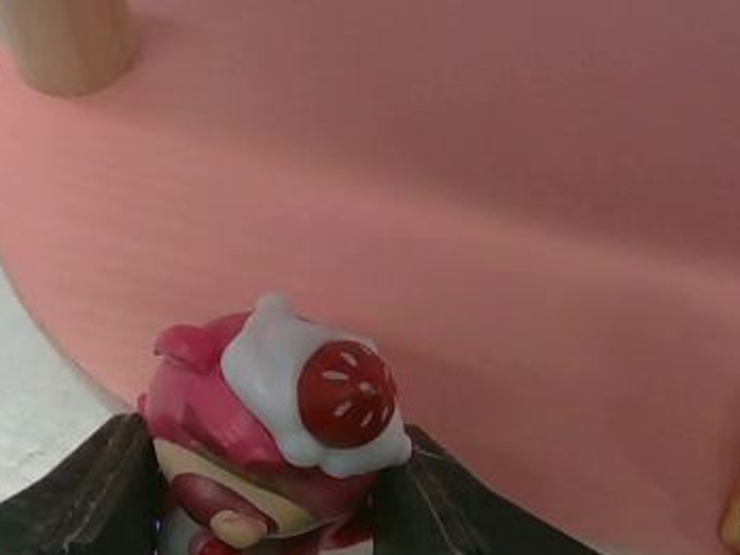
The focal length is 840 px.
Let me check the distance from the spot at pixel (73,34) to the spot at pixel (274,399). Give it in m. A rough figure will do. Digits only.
0.11
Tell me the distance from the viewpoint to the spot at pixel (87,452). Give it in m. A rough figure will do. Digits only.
0.12
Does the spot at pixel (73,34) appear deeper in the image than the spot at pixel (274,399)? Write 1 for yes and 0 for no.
1
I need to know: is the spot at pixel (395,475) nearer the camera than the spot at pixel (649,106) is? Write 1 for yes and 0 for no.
1
